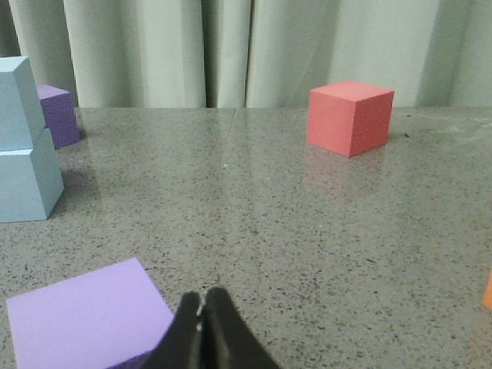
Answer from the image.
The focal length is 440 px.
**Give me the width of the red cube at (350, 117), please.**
The width of the red cube at (350, 117) is 8.5 cm.

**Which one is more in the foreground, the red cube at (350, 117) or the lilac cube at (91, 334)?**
Looking at the red cube at (350, 117) and the lilac cube at (91, 334), what sits nearer the lens is the lilac cube.

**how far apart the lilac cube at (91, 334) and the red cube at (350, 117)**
Between the lilac cube at (91, 334) and the red cube at (350, 117), the distance is 35.8 cm.

